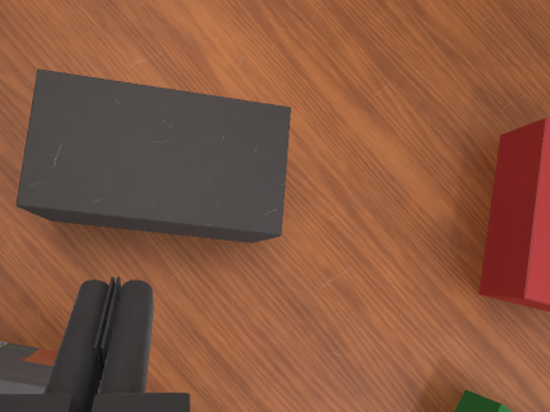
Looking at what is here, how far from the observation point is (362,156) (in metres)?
0.299

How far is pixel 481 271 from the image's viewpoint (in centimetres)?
31.4

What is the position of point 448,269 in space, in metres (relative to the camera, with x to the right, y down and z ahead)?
(0.123, 0.048, 0.306)

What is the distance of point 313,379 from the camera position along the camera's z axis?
261 mm

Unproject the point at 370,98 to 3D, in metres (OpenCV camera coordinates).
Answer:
(0.067, -0.079, 0.309)

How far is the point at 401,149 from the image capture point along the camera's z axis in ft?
1.015

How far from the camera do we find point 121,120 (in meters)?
0.187

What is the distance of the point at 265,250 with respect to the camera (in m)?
0.265

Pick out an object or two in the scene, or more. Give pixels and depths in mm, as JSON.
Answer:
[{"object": "box", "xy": [153, 159], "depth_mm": 189}]

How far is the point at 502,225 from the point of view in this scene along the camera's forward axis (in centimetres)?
30.8

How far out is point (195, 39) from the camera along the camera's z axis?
0.897ft

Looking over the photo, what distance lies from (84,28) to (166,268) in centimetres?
17.5
